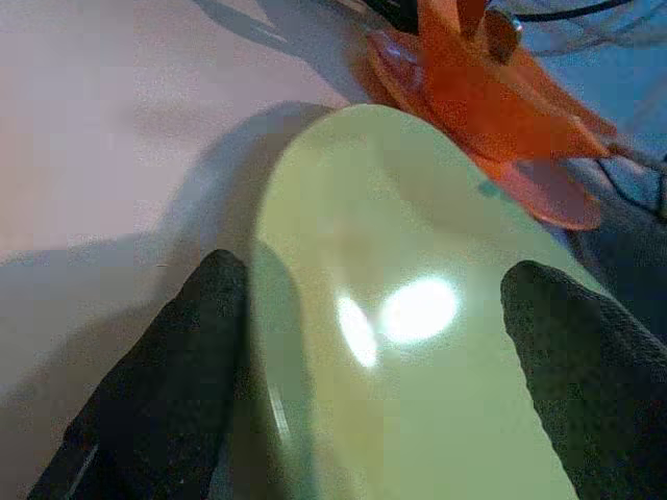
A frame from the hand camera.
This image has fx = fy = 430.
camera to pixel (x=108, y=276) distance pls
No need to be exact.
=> 10 cm
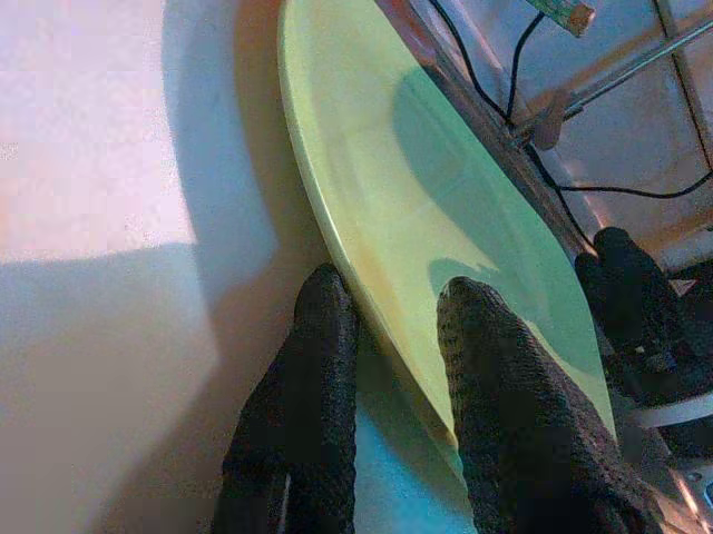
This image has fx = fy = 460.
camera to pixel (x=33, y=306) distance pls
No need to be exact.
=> 7 cm
